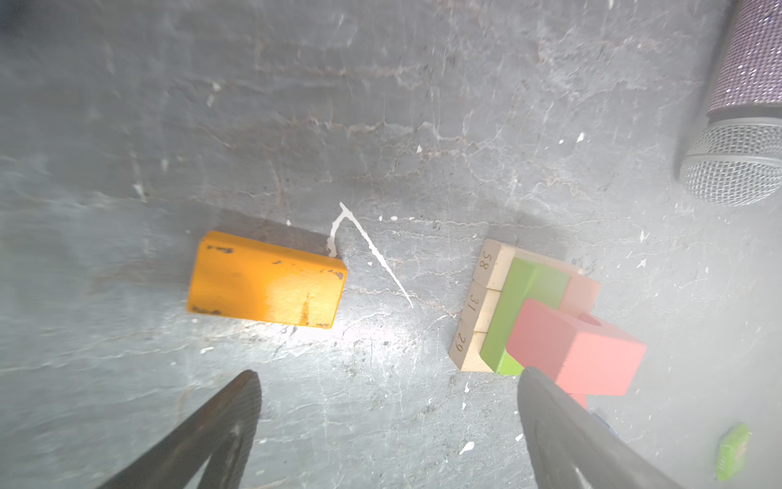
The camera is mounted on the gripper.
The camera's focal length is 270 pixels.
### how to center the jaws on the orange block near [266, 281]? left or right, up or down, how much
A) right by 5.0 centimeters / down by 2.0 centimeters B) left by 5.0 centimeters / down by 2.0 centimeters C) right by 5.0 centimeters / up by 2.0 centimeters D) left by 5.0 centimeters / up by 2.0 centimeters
D) left by 5.0 centimeters / up by 2.0 centimeters

